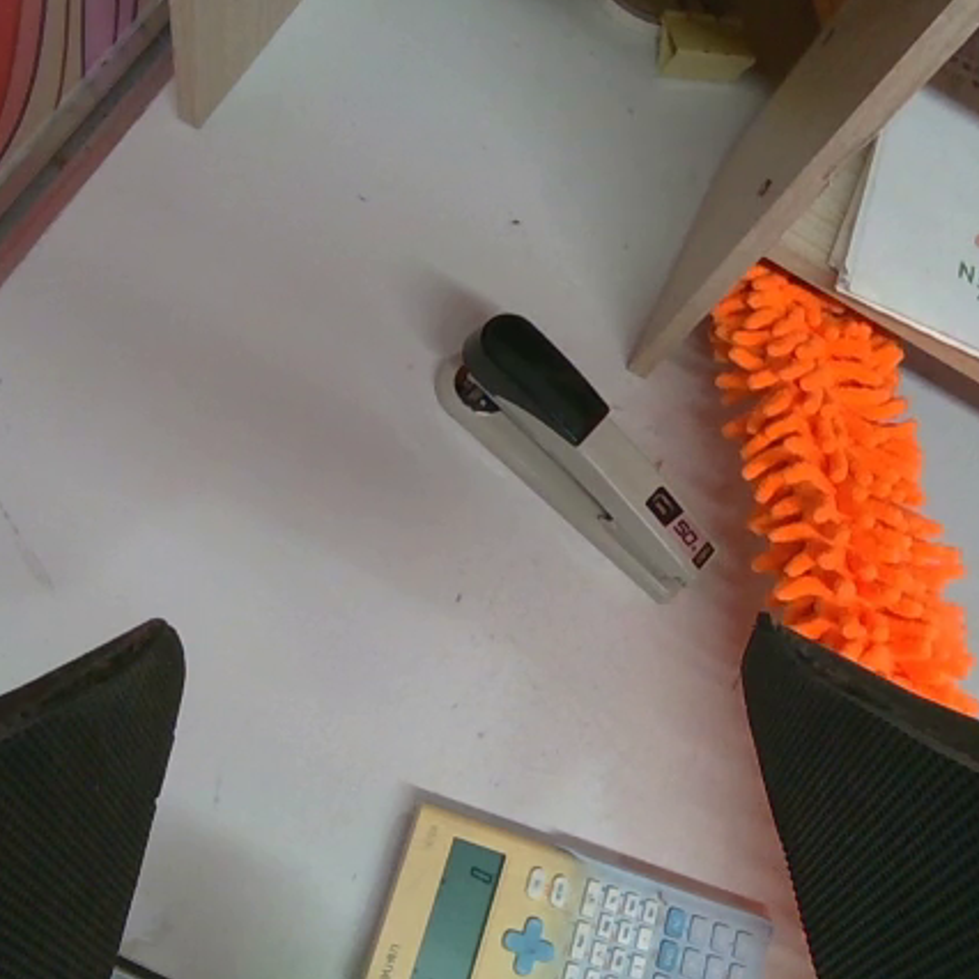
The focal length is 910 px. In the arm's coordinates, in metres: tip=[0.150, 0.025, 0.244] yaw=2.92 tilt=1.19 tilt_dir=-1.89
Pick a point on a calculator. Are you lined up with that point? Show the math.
Calculator: pixel (591, 968)
Going straight down, the gripper lands at: (321, 745)
Offset right in the picture ≈ 0.109 m
Offset up in the picture ≈ -0.086 m
Picture right, in the arm's axes = (cos(yaw), sin(yaw)) = (cos(2.92), sin(2.92)) = (-0.976, 0.220)
Picture up, in the arm's axes = (-sin(yaw), cos(yaw)) = (-0.220, -0.976)
Move = offset right × picture right + offset up × picture up = 0.109 × (-0.976, 0.220) + (-0.086) × (-0.220, -0.976) = (-0.087, 0.108) m
Goal = tip + move = (0.150, 0.025) + (-0.087, 0.108) = (0.063, 0.133) m
Length of the move = √((-0.087)² + 0.108²) = 0.139 m
Lined up (within 0.02 m)? 0.139 ≥ 0.02, so no
